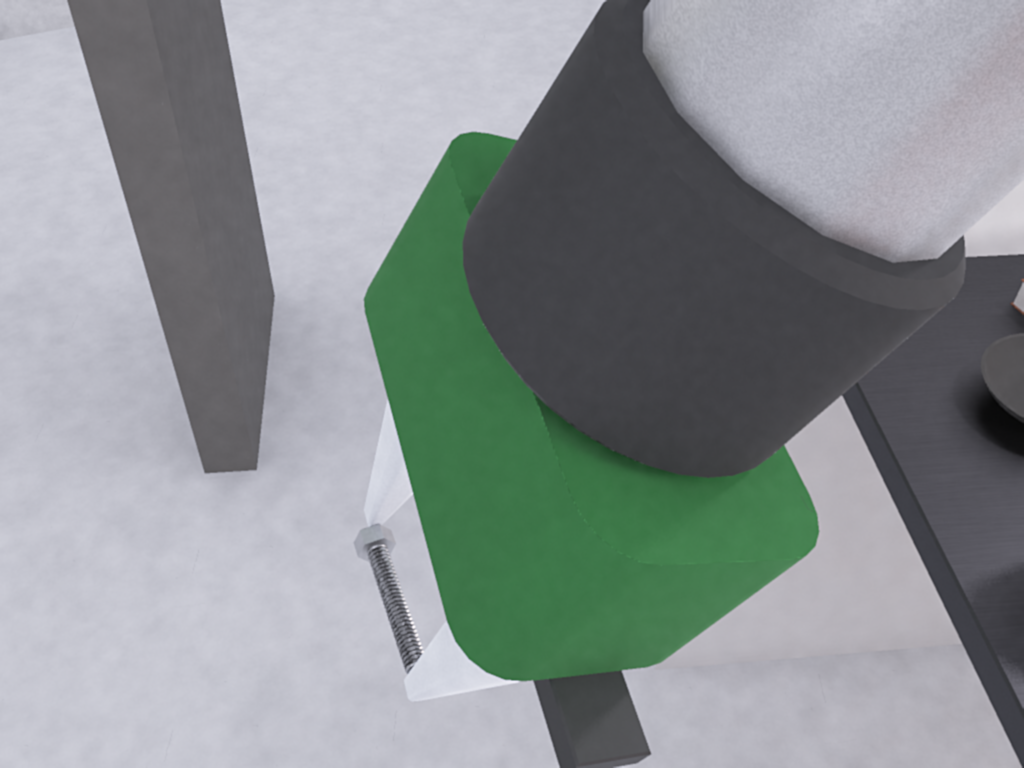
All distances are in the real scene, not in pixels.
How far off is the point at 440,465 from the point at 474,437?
1.3cm

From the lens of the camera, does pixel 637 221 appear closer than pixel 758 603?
Yes

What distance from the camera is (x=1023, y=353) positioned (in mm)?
845

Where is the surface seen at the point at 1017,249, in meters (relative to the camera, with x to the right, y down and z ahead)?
(0.545, -0.145, 1.087)

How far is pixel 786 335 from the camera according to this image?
141 millimetres

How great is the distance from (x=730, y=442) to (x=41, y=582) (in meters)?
1.806

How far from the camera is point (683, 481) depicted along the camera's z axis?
0.170 m

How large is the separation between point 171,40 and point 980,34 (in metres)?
1.467

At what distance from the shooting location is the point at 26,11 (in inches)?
124.75

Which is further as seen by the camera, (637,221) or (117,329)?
(117,329)

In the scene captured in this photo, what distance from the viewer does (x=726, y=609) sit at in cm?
18.4

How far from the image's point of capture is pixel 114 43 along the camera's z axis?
51.90 inches

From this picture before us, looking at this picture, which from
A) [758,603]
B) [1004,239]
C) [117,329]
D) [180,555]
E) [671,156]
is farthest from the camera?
[117,329]

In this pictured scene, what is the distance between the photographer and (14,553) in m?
1.767

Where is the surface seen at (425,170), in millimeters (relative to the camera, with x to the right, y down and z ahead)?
(-231, -569, 2687)

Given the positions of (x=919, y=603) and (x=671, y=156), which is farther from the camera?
(x=919, y=603)

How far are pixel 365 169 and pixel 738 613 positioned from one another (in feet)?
5.399

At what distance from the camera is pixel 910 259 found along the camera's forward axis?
144 millimetres

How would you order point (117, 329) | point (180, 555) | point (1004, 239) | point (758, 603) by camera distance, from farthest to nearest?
point (117, 329), point (180, 555), point (758, 603), point (1004, 239)

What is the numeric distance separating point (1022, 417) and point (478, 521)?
2.357 ft

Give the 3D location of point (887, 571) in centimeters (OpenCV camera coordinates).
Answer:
(55.8, 27.9, 149.8)

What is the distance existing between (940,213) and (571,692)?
4.20 inches

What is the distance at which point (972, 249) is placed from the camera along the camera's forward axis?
1080 mm
